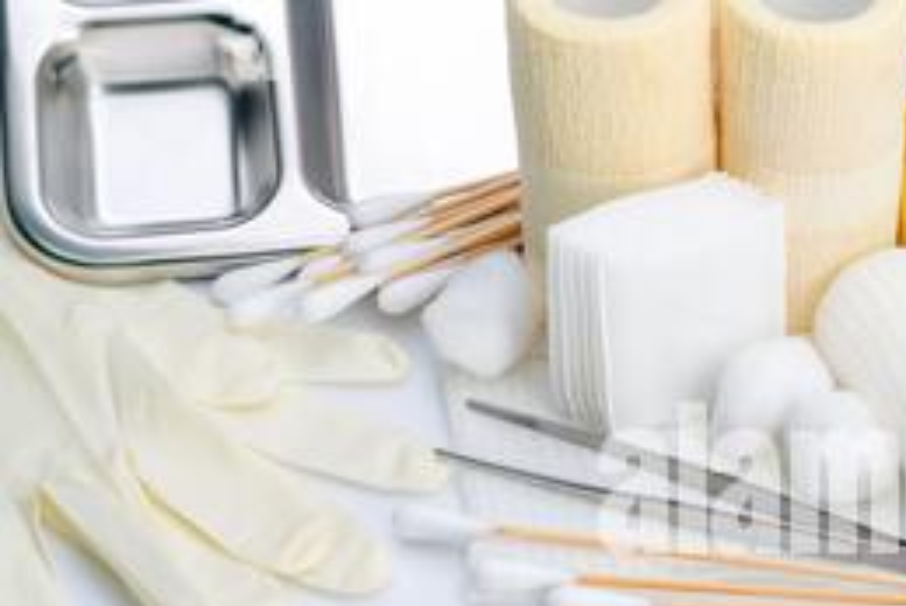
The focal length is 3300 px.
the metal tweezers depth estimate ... 74.6 cm.
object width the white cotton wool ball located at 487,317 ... 2.4 cm.
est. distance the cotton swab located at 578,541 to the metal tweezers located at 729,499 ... 3.6 cm.
